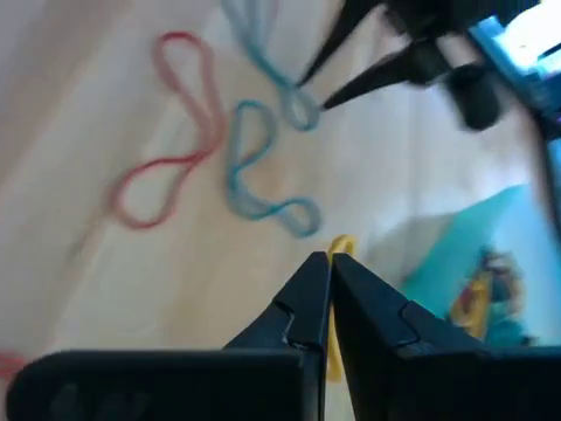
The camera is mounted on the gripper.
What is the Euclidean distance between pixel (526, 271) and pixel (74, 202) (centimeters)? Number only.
42.9
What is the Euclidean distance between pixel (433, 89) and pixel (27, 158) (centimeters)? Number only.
42.9
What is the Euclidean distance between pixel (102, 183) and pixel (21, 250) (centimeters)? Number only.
4.7
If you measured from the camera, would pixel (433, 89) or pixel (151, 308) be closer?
pixel (151, 308)
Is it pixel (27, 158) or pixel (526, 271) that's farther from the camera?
pixel (526, 271)
